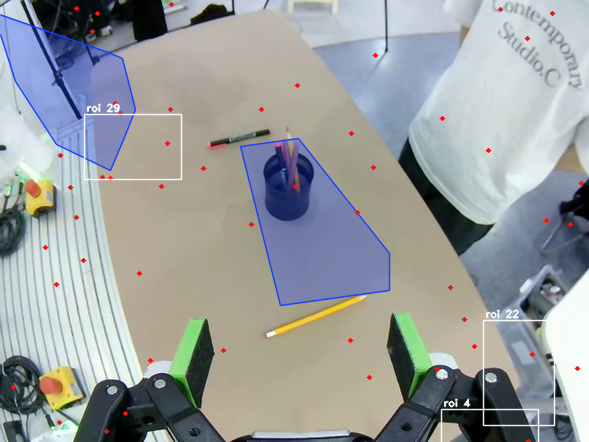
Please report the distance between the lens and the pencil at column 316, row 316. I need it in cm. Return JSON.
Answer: {"result_cm": 52.9}
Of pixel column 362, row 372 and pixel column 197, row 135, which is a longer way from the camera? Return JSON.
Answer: {"result": "pixel column 197, row 135"}
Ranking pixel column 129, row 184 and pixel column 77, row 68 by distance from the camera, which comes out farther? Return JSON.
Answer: {"result": "pixel column 77, row 68"}
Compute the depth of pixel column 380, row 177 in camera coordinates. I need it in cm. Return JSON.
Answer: {"result_cm": 65.4}
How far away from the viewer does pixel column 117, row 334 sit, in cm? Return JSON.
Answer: {"result_cm": 62.7}
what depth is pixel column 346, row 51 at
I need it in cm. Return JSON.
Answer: {"result_cm": 229.0}
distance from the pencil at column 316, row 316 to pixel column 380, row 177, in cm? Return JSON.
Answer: {"result_cm": 30.7}
